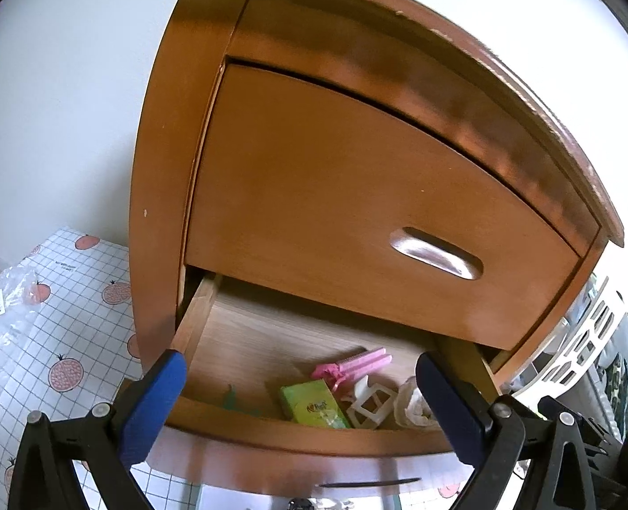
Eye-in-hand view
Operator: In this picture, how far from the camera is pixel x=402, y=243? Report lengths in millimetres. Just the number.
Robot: 188
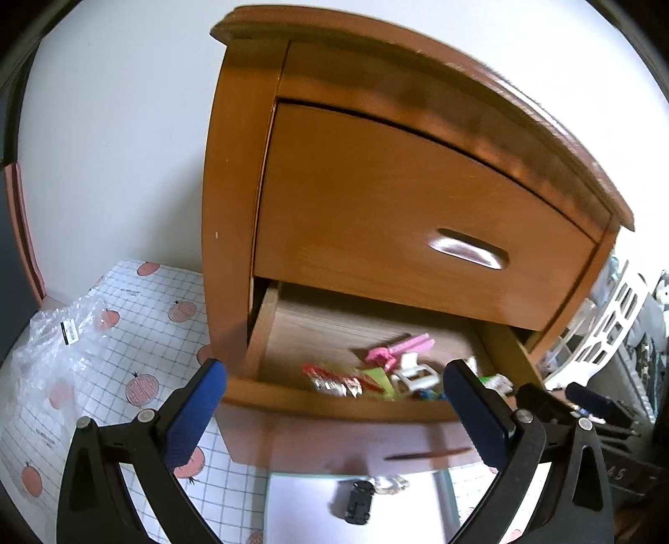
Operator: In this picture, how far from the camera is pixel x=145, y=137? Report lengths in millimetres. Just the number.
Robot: 424
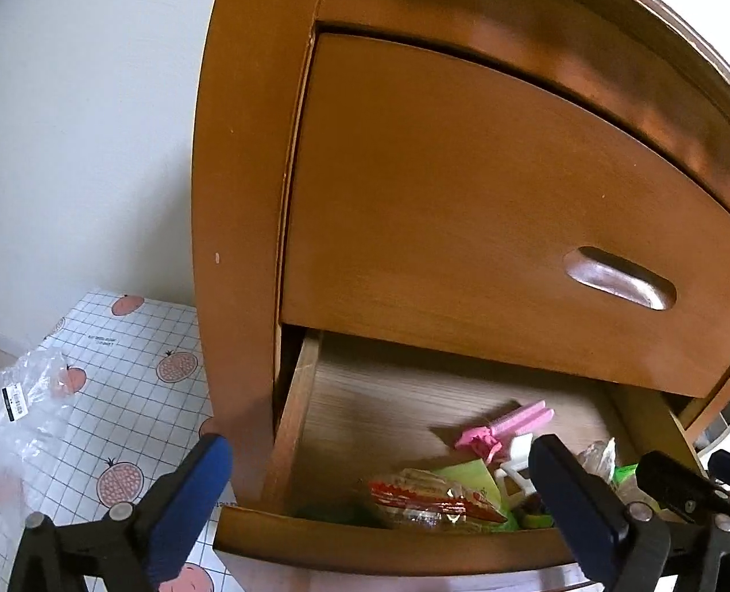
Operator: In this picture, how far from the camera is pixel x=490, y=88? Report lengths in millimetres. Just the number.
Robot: 119
